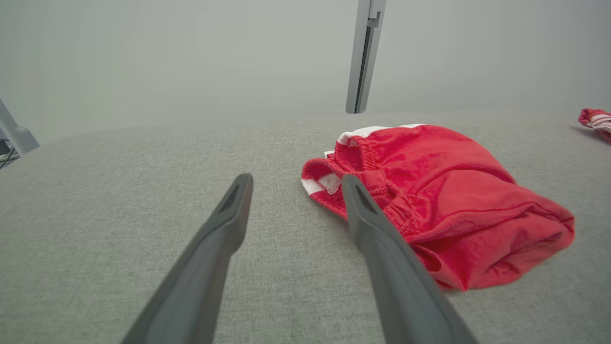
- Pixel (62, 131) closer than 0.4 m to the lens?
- no
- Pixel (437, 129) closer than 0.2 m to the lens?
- no
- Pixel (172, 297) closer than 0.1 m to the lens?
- yes
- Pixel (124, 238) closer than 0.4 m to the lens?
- yes
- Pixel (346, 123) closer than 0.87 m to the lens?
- yes
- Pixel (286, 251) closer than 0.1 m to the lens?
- no
